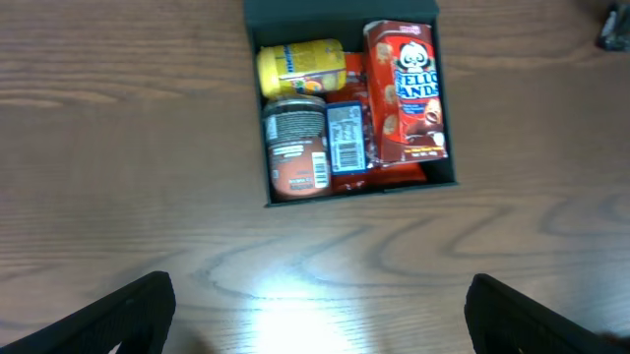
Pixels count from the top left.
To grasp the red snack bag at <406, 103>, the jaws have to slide right.
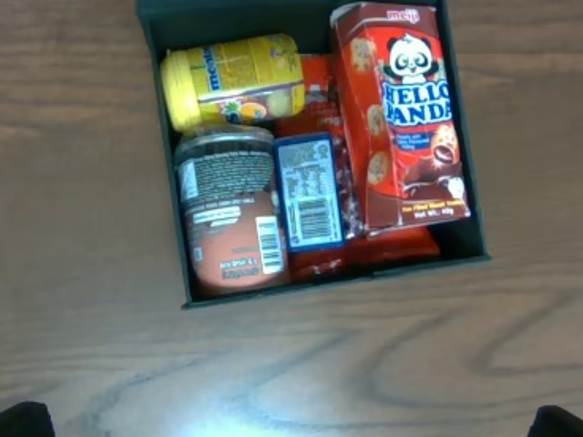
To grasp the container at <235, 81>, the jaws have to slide left.
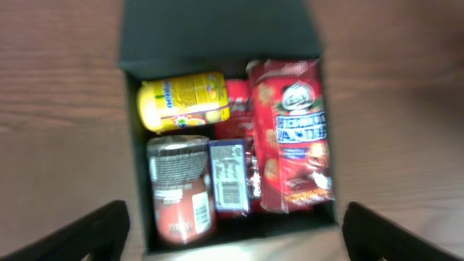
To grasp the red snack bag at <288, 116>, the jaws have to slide right.
